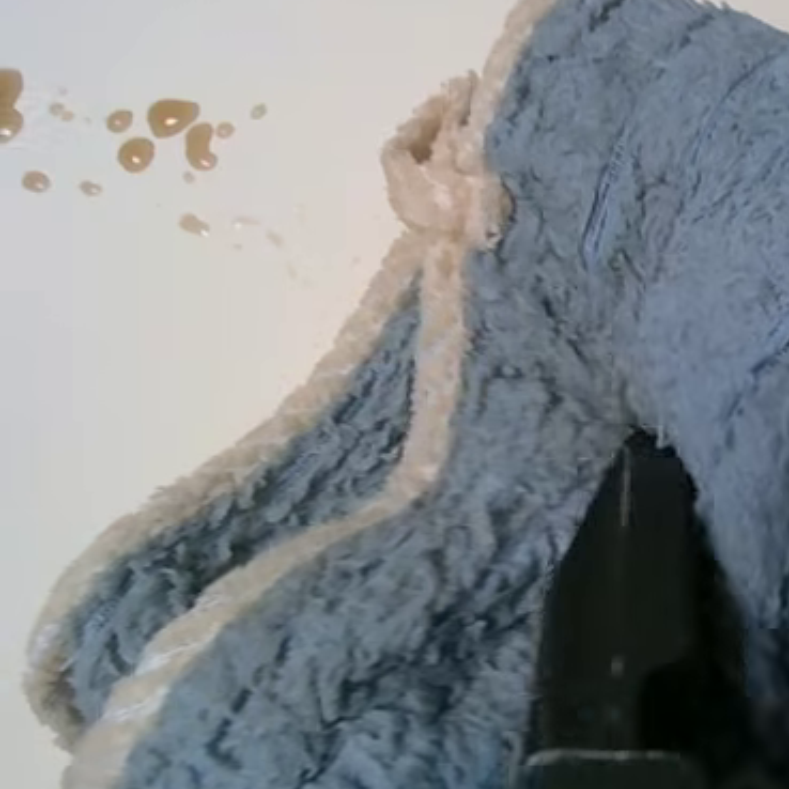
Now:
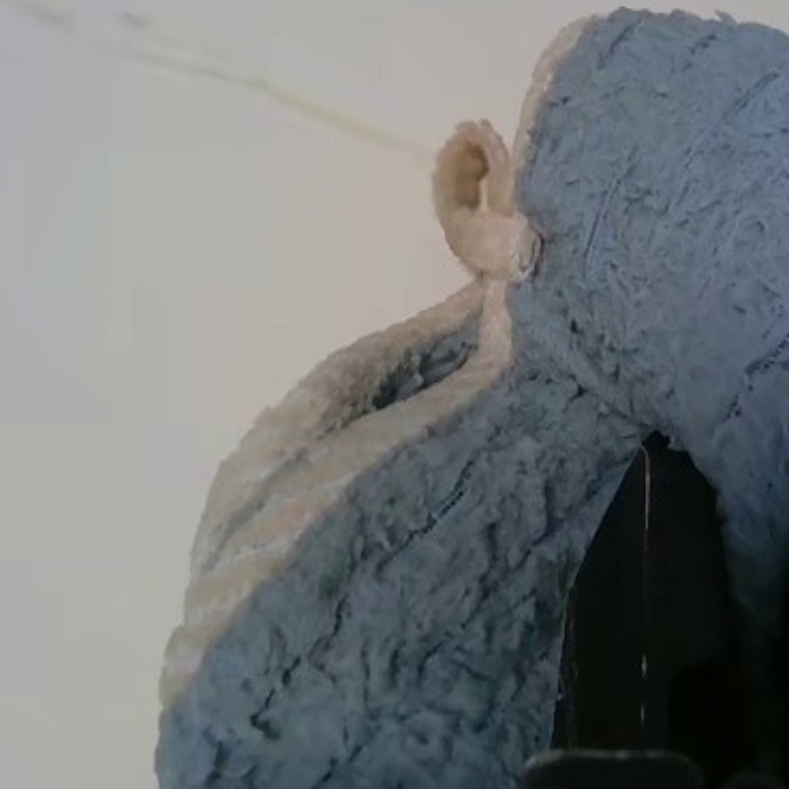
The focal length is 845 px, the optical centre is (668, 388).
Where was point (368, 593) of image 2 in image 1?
moved
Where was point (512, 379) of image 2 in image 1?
moved
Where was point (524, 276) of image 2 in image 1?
moved
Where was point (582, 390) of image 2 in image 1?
moved
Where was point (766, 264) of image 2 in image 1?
moved
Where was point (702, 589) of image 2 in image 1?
on the gripper
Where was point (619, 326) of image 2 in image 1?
moved
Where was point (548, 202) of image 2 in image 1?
moved
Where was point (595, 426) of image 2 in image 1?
moved
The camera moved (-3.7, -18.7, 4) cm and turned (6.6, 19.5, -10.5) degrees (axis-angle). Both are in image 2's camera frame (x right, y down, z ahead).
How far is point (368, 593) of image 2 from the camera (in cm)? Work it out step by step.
Match in image 1: it moved, so can't triangulate
Depth by eye ≈ 9.4 cm
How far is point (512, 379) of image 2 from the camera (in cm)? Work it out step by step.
Match in image 1: it moved, so can't triangulate
Depth by eye ≈ 11.2 cm
